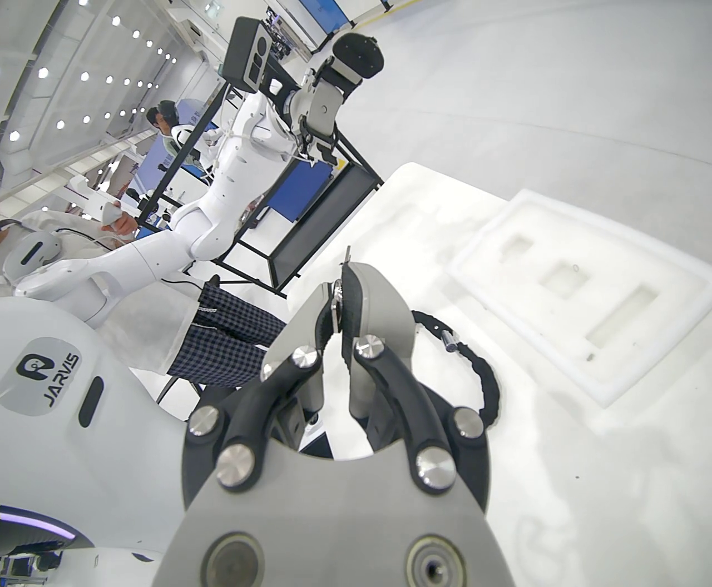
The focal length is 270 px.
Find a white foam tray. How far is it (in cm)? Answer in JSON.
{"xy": [602, 296], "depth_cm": 33.1}
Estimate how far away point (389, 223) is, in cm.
73.6
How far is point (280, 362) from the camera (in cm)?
8.6
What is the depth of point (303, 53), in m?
4.903
